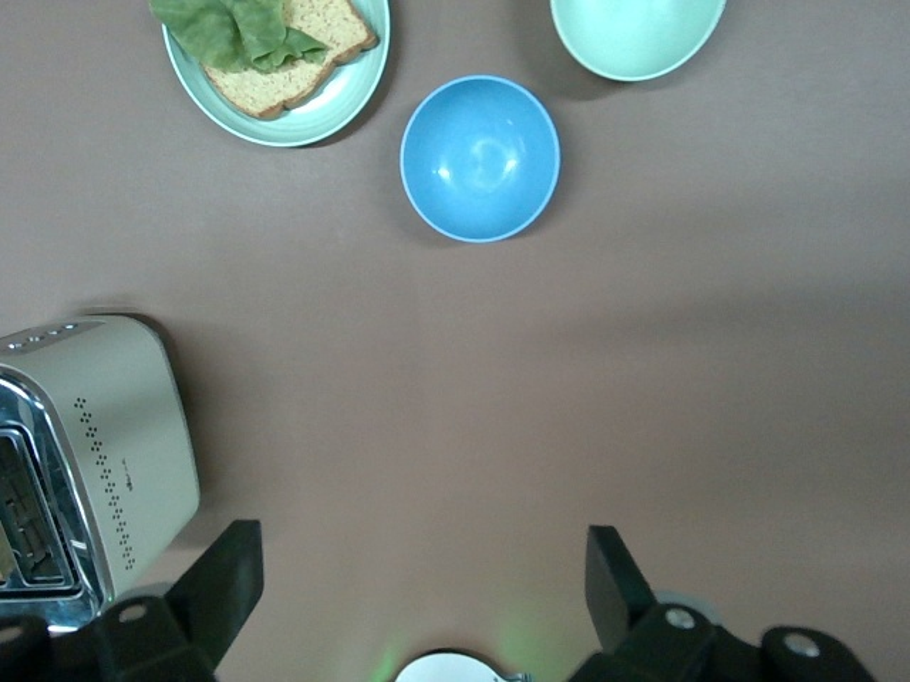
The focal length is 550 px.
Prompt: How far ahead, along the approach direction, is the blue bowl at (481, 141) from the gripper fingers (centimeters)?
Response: 35.3 cm

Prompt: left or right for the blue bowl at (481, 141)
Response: right

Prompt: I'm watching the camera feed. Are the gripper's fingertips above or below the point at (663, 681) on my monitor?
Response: above

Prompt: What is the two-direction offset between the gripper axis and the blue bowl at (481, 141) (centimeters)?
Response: right by 2.9 cm; up by 21.8 cm

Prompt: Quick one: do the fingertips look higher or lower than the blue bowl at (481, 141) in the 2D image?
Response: lower

